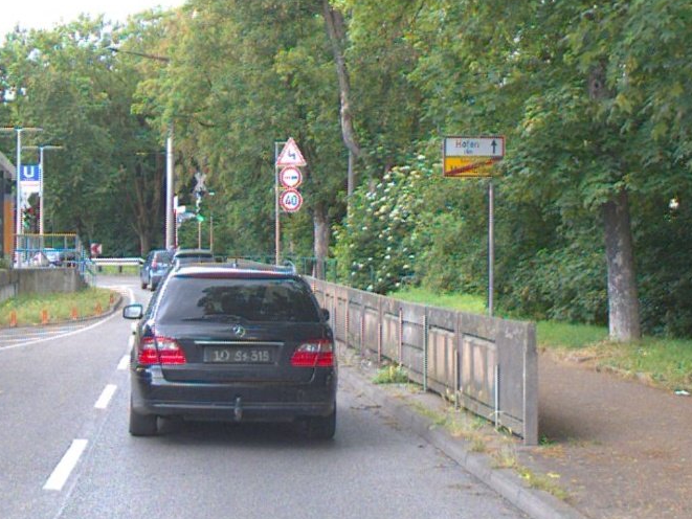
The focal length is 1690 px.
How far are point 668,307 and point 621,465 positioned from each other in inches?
550

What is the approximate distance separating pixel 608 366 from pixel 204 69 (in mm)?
49187

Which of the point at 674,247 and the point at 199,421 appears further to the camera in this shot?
the point at 674,247

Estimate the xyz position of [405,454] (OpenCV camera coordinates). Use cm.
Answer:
(48, 151, 1378)

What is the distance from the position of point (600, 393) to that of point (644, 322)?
593 centimetres

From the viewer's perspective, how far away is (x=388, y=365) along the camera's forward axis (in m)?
22.5

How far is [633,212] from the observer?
25100mm

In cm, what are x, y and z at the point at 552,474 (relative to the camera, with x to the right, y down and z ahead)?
(134, 134, 1115)

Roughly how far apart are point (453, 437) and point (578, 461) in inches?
76.7

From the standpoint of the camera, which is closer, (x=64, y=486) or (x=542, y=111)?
(x=64, y=486)

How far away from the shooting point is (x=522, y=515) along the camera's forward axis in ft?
34.6

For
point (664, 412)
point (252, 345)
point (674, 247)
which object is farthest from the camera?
point (674, 247)

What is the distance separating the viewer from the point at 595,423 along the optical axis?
572 inches

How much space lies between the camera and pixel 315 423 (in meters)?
14.4

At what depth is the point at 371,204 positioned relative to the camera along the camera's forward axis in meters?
46.7

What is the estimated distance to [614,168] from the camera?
73.6 ft

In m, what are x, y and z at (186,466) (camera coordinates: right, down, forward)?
(-1.19, 1.47, 12.61)

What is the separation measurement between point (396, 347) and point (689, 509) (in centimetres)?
1194

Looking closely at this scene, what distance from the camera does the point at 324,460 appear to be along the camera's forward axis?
43.5 ft

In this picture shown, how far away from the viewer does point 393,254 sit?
46.1m

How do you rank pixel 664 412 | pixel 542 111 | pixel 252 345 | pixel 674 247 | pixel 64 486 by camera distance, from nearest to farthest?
pixel 64 486 < pixel 252 345 < pixel 664 412 < pixel 542 111 < pixel 674 247

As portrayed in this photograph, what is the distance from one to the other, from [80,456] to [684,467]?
454 centimetres

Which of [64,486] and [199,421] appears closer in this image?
[64,486]
